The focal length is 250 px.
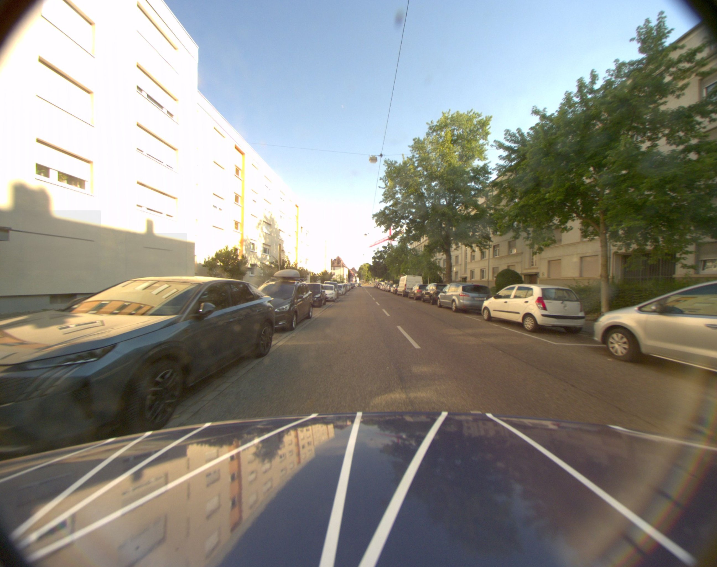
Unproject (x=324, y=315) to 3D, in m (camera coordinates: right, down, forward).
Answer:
(-1.90, 1.53, 13.41)

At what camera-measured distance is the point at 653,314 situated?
178 inches

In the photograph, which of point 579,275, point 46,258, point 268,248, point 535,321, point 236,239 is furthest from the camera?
point 268,248

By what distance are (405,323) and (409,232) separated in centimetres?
2032

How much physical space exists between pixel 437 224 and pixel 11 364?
29232 mm

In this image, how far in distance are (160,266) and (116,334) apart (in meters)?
13.8

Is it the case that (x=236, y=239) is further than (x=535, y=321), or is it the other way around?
(x=236, y=239)

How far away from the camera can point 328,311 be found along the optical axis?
15.0 meters

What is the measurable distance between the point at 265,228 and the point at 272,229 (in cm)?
179

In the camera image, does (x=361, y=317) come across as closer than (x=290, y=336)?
No

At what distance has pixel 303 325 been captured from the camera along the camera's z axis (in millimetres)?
10039

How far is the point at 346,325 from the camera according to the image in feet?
32.9

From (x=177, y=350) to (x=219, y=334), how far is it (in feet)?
2.89

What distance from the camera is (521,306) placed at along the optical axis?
27.1 ft

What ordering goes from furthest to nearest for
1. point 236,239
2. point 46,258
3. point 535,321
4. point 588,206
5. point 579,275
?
point 236,239 → point 579,275 → point 588,206 → point 46,258 → point 535,321

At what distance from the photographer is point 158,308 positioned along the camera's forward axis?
14.3 feet

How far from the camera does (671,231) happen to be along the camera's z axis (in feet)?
30.3

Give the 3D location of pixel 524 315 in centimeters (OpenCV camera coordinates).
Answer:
(527, 95, 808)

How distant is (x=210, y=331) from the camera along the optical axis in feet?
11.7

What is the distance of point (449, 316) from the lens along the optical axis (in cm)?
1229

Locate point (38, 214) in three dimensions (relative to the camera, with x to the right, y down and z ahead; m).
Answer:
(-10.89, -2.42, 8.53)

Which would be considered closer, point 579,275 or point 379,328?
point 379,328

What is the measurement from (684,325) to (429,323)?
6583 millimetres
